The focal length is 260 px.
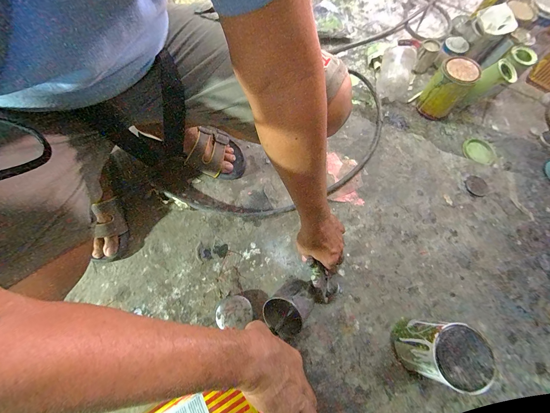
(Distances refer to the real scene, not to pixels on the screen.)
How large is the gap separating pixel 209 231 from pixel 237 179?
0.479 ft

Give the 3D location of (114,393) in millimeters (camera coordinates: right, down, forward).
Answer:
(-120, 139, 194)

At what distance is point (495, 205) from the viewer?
668 millimetres

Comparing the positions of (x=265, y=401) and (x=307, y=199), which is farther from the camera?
(x=307, y=199)

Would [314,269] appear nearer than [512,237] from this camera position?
Yes

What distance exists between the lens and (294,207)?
63.7cm

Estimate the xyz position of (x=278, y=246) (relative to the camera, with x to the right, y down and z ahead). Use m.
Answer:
(0.008, 0.094, 0.612)

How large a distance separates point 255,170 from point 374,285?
0.397 meters

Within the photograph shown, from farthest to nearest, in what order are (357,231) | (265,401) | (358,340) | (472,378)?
1. (357,231)
2. (358,340)
3. (472,378)
4. (265,401)

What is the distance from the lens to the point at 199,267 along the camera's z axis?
1.915ft

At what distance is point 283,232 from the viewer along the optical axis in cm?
62.2

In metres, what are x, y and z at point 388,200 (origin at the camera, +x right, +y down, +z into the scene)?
(0.287, -0.015, 0.658)

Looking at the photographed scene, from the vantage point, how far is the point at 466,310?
0.585 metres

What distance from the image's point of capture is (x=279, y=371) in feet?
0.994

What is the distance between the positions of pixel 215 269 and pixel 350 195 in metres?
0.371

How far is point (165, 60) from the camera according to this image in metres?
0.369

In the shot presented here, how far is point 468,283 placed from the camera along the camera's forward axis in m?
0.604

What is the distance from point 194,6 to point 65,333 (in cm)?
42.1

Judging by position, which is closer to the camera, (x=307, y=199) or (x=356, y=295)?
(x=307, y=199)

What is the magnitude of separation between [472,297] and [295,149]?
0.581 metres

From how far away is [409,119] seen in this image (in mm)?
804

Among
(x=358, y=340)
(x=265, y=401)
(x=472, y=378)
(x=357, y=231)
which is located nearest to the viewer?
(x=265, y=401)

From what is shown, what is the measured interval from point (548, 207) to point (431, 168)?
1.026 ft
